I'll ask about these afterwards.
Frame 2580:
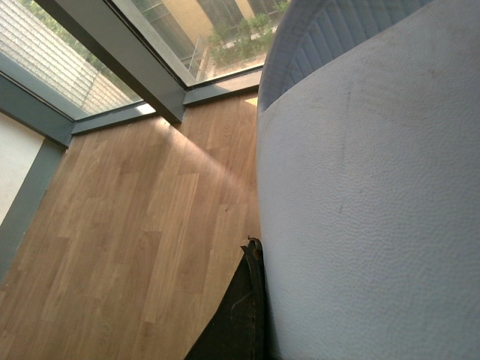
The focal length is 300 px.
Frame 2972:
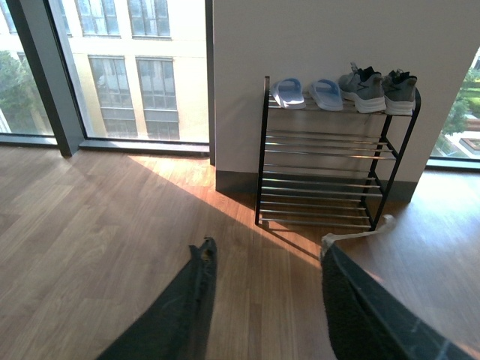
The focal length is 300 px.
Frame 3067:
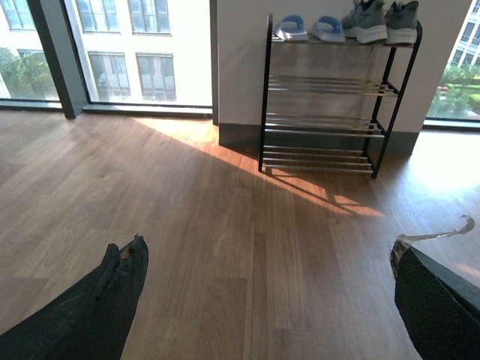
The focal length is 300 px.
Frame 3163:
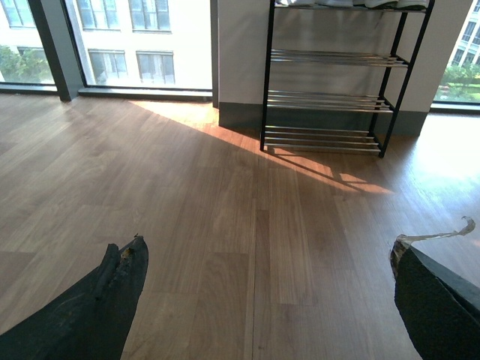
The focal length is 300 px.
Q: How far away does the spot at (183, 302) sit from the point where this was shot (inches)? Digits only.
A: 25.5
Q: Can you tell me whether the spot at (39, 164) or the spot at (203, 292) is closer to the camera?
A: spot at (203, 292)
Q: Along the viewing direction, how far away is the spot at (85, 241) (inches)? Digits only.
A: 31.0
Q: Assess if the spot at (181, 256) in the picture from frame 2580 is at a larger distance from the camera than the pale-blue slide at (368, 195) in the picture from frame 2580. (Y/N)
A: Y
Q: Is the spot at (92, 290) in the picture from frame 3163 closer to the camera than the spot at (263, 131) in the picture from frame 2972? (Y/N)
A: Y
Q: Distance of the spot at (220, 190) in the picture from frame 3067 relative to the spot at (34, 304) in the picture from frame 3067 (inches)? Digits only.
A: 23.7
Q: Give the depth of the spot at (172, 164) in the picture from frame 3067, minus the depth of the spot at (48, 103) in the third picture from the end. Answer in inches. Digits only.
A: -10.6
